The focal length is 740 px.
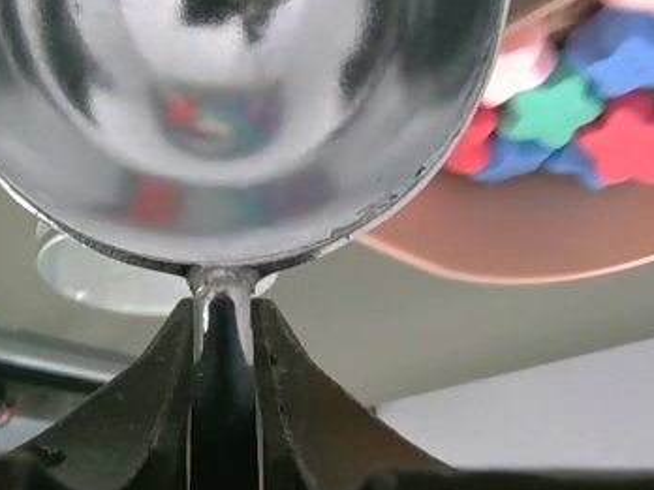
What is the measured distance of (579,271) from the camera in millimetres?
193

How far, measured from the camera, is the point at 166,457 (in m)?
0.070

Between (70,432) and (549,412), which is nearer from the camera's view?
(70,432)

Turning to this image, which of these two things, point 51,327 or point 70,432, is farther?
point 51,327

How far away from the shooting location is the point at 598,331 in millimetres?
382

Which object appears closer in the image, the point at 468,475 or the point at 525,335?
the point at 468,475

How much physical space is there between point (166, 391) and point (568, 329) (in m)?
0.317

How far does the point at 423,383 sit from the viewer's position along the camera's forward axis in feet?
1.514

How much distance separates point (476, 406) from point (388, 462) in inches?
16.69

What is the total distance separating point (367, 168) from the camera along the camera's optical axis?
0.112m

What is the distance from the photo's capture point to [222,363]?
10.2 cm

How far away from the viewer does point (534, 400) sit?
1.484 feet

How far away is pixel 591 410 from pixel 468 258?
0.287 meters

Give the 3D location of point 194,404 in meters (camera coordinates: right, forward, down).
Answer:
(-0.016, 0.089, 0.019)

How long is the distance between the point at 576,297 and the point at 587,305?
1.2 cm

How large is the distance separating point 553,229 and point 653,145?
3.2 centimetres

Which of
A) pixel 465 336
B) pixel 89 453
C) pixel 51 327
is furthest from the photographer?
pixel 465 336

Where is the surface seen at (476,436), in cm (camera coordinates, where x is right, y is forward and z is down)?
(9.4, 48.9, 12.2)

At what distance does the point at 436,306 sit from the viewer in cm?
33.8

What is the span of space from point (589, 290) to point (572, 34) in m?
0.189

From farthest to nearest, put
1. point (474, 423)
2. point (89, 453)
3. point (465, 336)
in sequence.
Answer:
point (474, 423), point (465, 336), point (89, 453)

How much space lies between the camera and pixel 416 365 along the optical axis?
425 mm

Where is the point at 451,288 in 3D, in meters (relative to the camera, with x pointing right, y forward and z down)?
(0.051, 0.317, 0.018)
